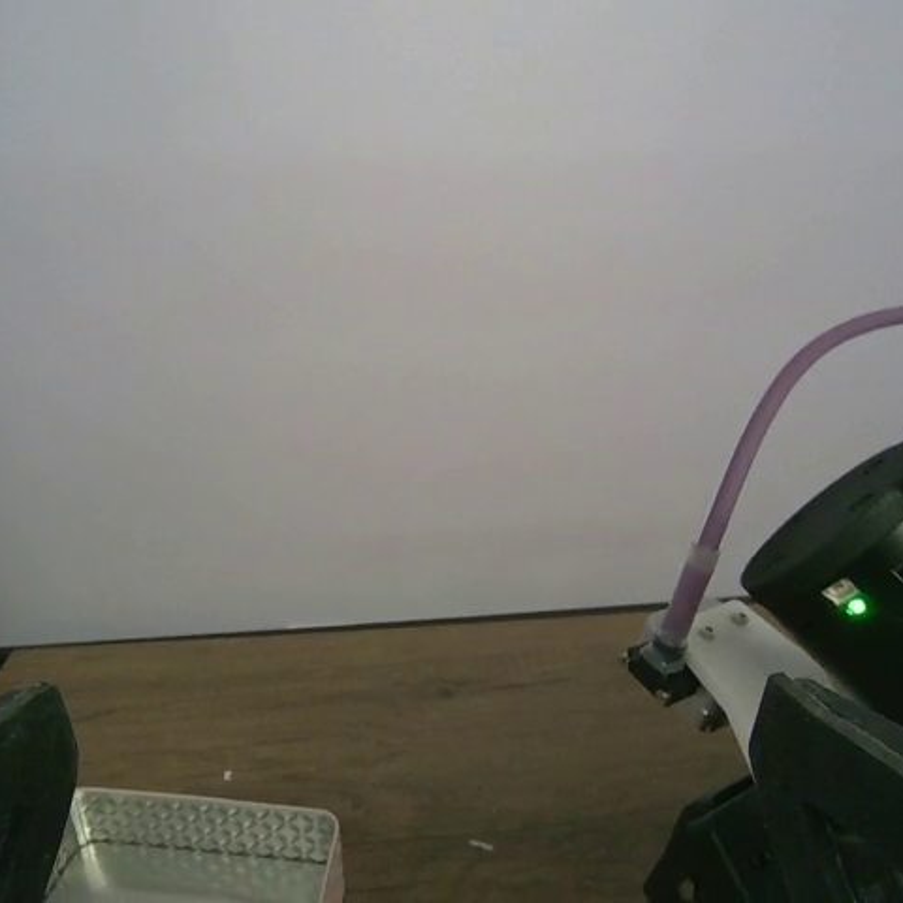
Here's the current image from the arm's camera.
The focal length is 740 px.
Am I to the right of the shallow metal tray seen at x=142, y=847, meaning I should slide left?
yes
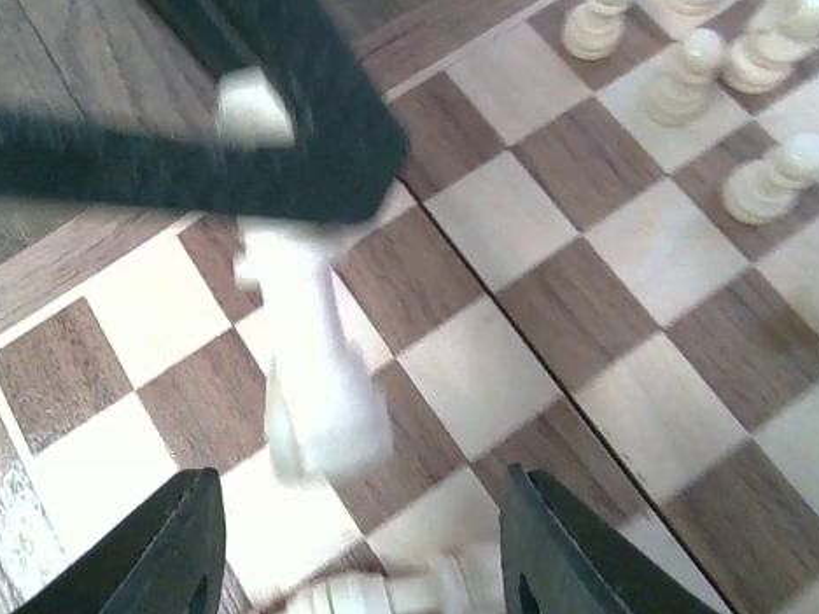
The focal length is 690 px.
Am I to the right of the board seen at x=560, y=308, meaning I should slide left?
no
